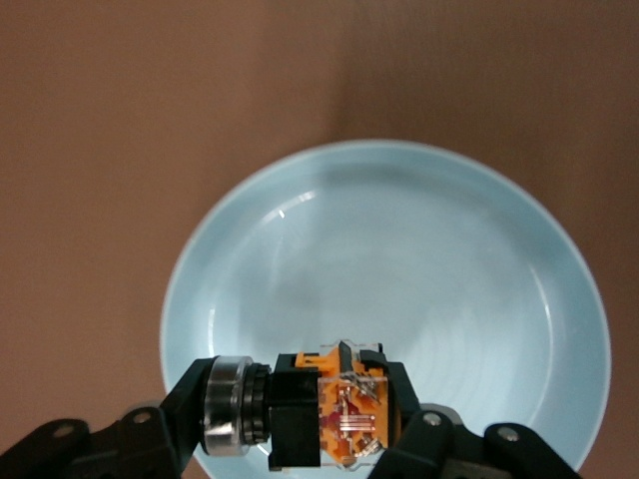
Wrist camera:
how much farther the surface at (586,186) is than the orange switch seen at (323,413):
3.2 centimetres
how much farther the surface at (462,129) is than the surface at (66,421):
5.7 centimetres
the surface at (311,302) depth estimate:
17.6 centimetres
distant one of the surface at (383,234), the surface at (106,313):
the surface at (106,313)
